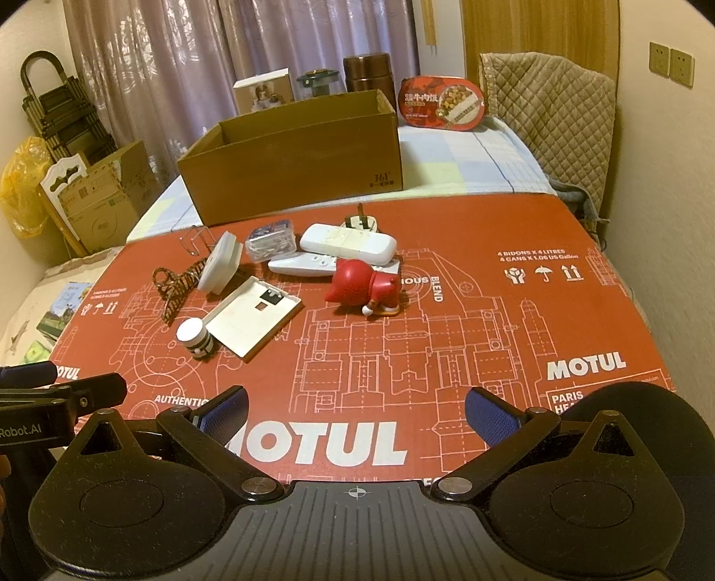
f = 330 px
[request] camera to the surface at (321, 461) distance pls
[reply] 9.1 inches
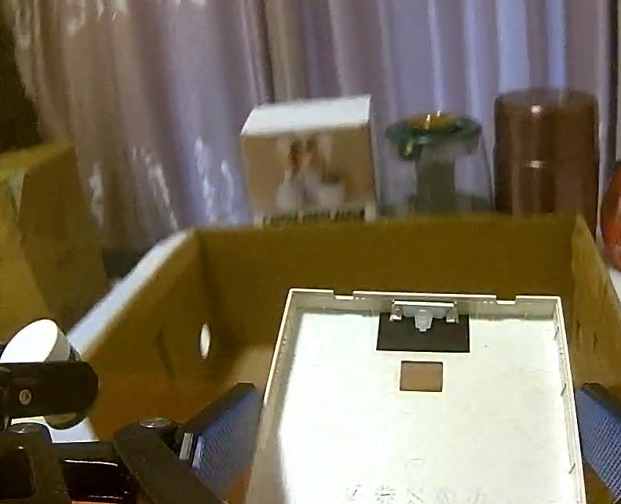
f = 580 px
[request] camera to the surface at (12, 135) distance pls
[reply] 71.4 inches
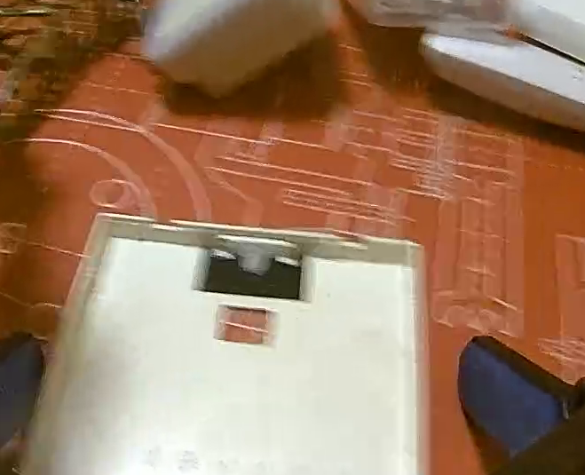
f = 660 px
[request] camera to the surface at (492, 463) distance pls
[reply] 5.2 inches
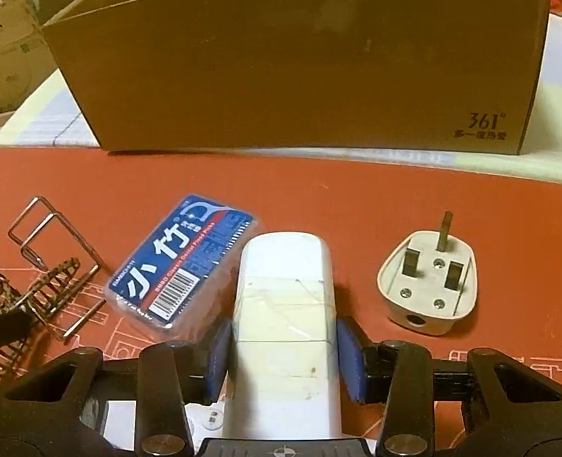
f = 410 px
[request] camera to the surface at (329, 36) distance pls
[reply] 8.5 inches
